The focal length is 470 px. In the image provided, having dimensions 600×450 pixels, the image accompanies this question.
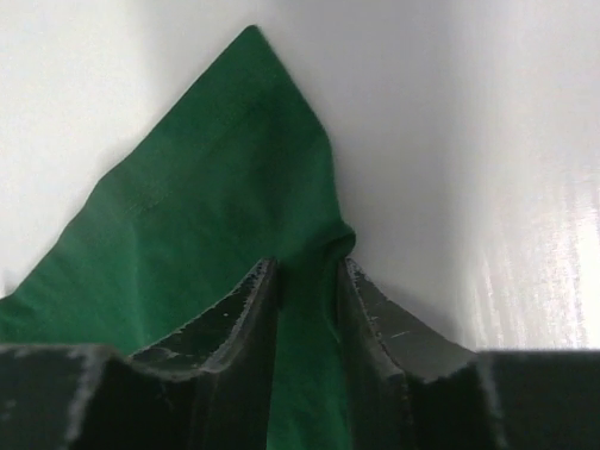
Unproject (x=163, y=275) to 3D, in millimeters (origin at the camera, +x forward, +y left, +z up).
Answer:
(180, 52, -19)

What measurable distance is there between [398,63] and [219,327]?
9.9 cm

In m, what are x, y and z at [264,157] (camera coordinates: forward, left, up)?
(0.157, 0.012, 0.023)

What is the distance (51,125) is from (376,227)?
15.1 centimetres

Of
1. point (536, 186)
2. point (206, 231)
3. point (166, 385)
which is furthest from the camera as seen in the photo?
point (206, 231)

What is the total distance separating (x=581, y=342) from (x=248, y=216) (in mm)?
111

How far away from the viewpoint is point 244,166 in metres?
0.16

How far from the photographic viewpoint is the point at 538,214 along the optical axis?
0.14 m

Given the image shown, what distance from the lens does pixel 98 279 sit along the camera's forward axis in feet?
0.66

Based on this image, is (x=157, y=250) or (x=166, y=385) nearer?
(x=166, y=385)

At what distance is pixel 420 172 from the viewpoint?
146mm

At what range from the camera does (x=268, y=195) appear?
0.522 ft

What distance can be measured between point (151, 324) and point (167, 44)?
0.11 meters

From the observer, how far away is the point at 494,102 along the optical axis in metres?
0.14

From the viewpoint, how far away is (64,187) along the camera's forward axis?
0.21 meters

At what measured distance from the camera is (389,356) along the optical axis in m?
0.07

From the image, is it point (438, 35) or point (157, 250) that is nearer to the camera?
point (438, 35)

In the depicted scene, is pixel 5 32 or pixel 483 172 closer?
pixel 483 172

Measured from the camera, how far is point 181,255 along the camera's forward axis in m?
0.18

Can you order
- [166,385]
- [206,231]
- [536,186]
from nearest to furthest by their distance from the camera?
[166,385], [536,186], [206,231]

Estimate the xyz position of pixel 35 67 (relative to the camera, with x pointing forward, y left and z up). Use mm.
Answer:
(205, 116, 69)

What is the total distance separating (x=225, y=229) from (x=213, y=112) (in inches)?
1.62

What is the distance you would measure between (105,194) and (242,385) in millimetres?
141
